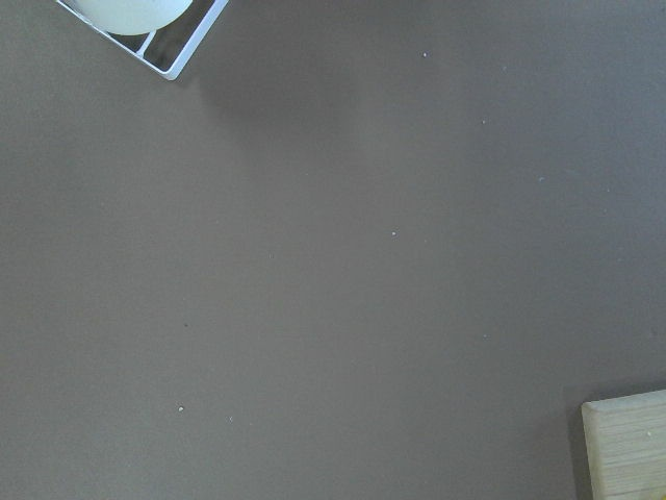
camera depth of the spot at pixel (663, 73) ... 36 cm
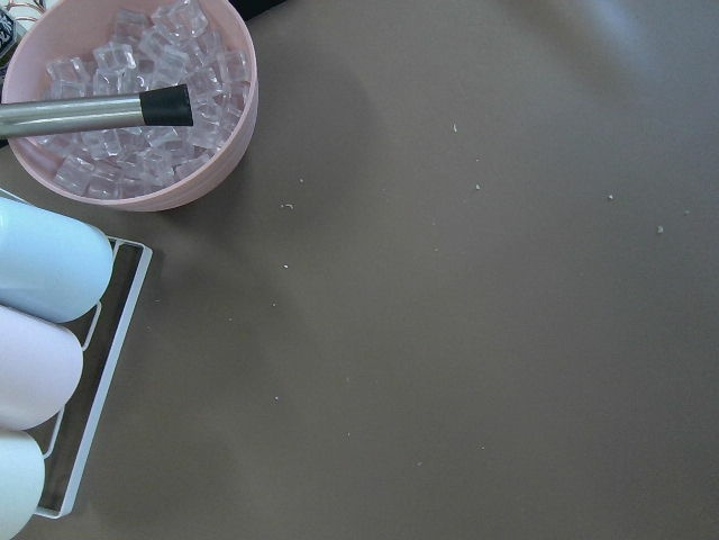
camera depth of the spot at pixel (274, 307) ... 45 cm
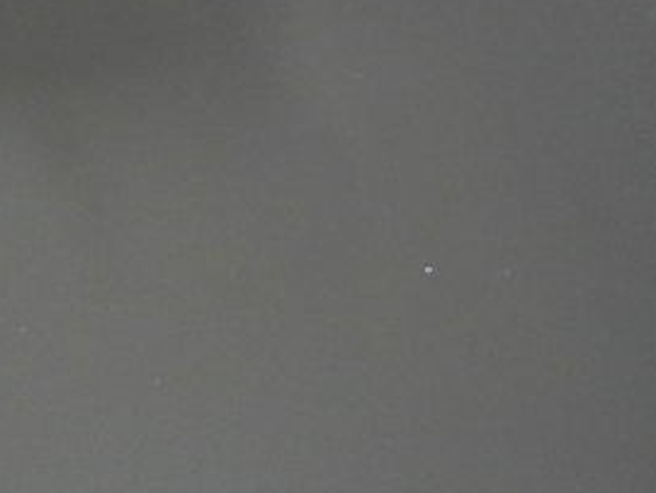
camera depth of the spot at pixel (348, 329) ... 36 cm
